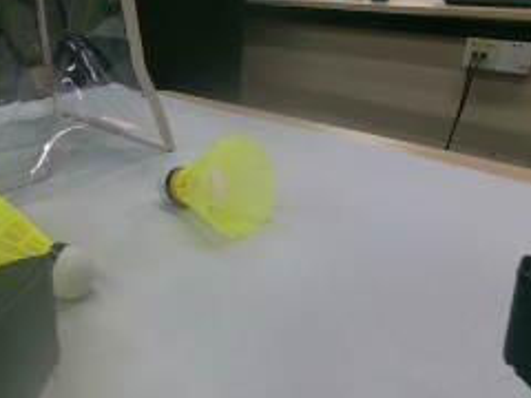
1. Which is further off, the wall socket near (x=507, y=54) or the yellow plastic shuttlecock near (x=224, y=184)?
the wall socket
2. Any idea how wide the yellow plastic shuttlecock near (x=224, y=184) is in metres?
about 0.059 metres
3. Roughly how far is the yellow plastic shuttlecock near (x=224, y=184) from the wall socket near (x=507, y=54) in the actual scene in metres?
about 1.272 metres
